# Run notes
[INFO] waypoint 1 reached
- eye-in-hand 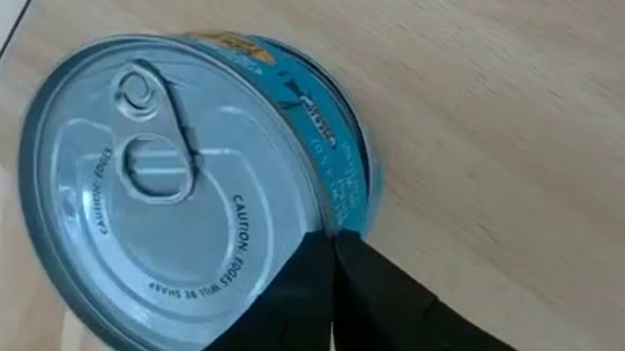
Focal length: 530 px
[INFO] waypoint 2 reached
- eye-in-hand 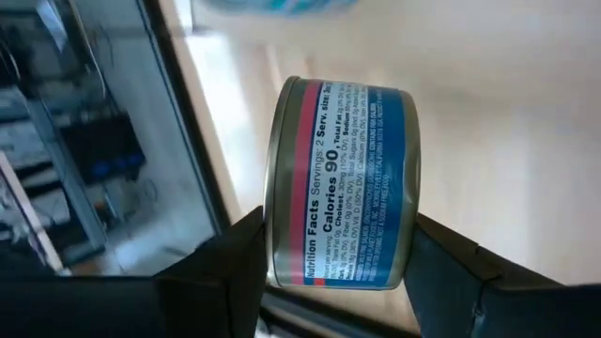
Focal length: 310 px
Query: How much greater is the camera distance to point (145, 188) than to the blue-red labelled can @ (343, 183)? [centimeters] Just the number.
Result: 288.7
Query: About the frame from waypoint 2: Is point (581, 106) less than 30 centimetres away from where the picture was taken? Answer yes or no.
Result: Yes.
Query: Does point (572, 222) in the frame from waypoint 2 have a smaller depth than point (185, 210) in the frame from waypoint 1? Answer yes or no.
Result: No.
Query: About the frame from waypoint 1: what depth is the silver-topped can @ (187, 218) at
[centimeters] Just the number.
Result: 12.3
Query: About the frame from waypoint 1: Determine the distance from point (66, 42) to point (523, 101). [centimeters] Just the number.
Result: 17.3
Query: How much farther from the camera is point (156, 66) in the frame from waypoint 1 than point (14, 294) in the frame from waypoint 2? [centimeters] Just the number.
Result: 7.9
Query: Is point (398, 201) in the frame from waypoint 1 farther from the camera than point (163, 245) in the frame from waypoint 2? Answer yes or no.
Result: No.
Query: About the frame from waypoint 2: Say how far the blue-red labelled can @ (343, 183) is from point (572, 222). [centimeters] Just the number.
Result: 17.5
